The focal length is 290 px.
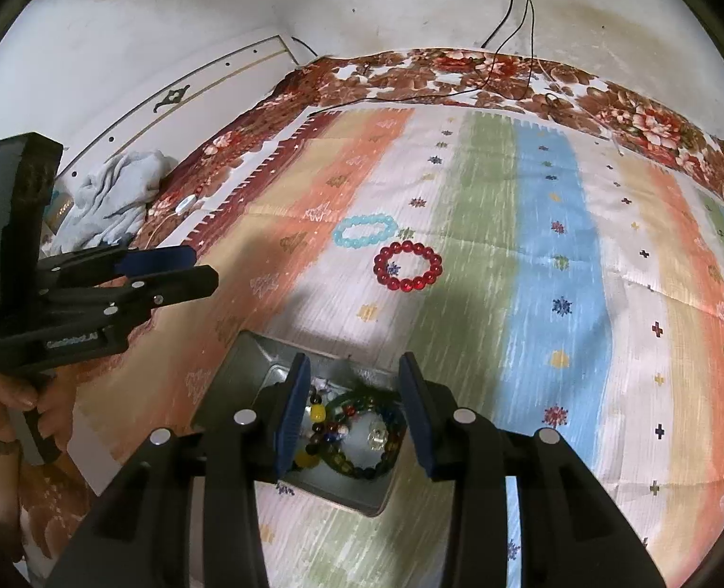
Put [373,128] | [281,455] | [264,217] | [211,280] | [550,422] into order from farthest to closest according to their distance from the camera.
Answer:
[373,128], [264,217], [550,422], [211,280], [281,455]

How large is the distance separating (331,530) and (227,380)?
0.14m

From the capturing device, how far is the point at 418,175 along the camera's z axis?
0.41m

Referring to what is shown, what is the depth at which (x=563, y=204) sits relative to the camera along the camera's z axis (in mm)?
321

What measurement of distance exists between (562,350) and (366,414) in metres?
0.19

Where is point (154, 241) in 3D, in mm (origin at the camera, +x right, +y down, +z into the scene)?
(-379, -96, 428)

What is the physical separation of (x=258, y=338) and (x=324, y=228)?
20.0 centimetres

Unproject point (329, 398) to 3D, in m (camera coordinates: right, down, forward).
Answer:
(-0.027, 0.089, 0.235)

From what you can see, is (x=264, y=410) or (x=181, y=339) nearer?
(x=264, y=410)

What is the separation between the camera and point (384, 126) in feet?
1.72

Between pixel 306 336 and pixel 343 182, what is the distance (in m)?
0.26

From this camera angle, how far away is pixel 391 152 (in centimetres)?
45.7

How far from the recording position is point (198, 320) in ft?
1.01

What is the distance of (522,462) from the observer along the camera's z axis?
0.208ft

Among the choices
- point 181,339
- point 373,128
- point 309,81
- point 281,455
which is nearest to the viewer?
point 281,455

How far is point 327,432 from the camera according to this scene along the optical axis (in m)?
0.21

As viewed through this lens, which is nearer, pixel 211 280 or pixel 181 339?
pixel 211 280

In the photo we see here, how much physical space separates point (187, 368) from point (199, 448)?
0.25 metres

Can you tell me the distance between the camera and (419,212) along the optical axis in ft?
1.17

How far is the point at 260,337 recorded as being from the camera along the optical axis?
0.21 metres

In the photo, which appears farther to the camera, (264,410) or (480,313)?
(480,313)

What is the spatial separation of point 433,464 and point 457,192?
372mm

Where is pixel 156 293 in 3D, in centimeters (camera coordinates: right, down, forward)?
(-10.2, 0.0, 11.8)
